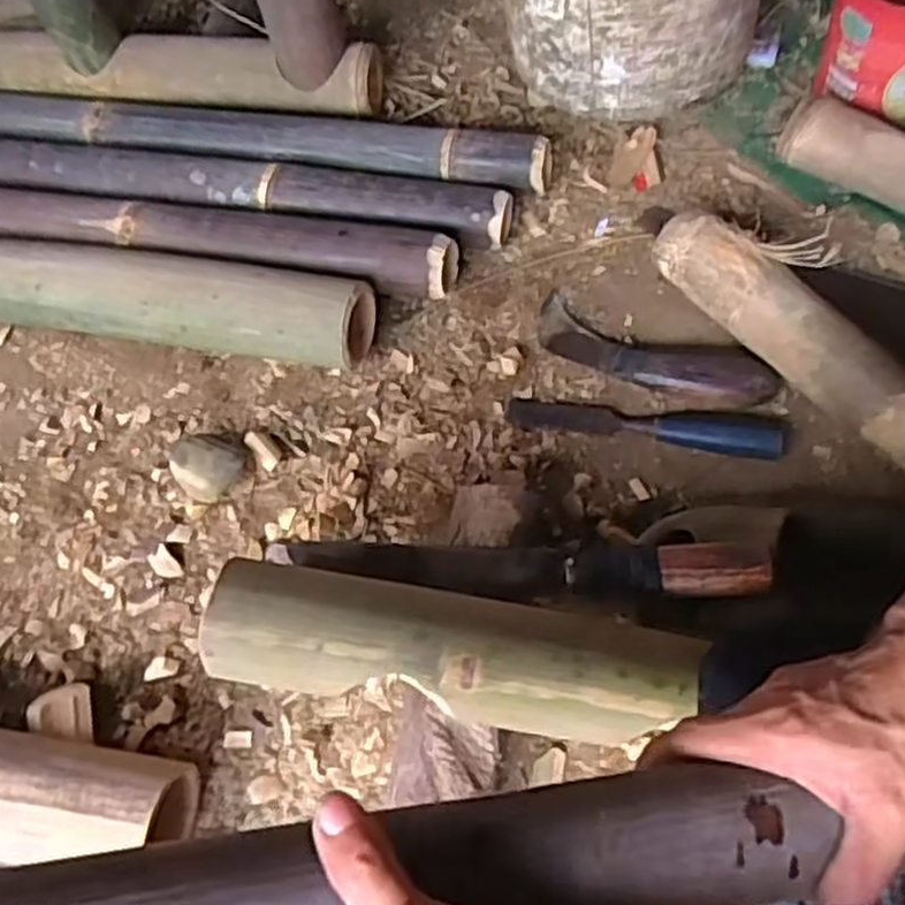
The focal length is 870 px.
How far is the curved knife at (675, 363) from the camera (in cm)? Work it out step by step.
Edges: (538, 322), (778, 392)
Physical size across the view ≈ 22.0 cm
Size in pixels = sqrt((778 - 538)^2 + (392 - 322)^2) = 250 px
Depth = focal length * physical size / size in pixels = 870 * 22.0 / 250 = 76.6 cm
